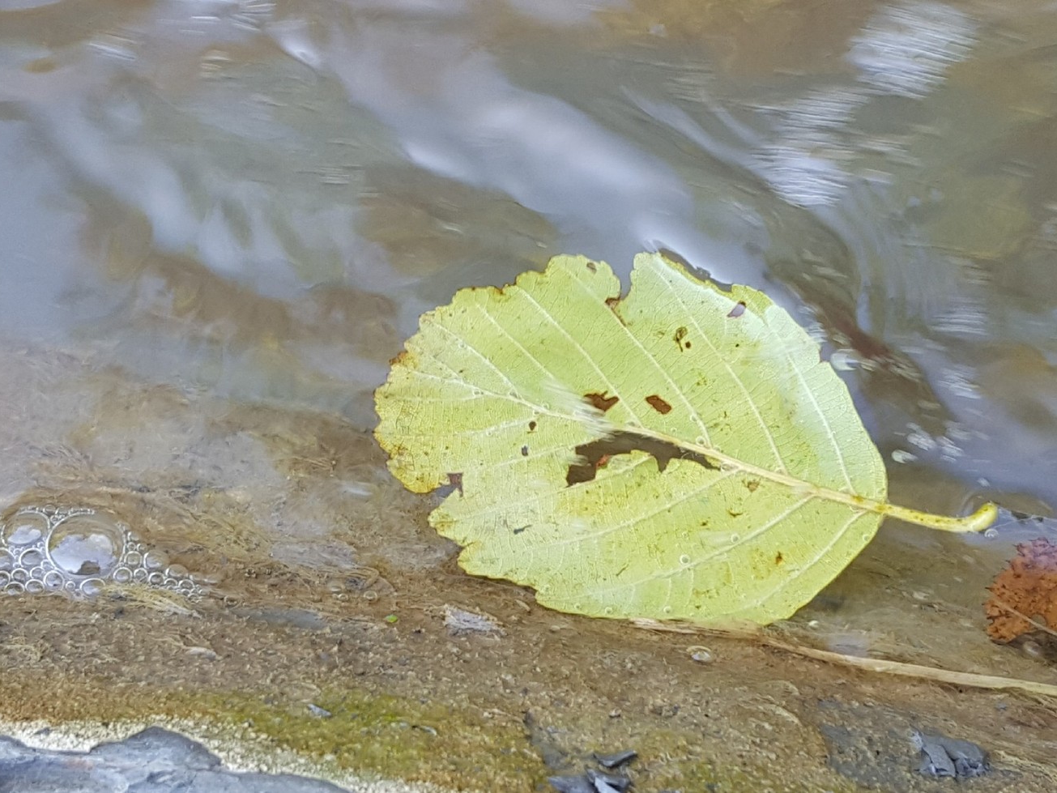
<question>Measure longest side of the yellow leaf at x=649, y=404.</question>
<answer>84 mm</answer>
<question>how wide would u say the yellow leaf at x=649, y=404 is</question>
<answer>48 mm</answer>
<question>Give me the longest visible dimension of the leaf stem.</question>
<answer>53 mm</answer>
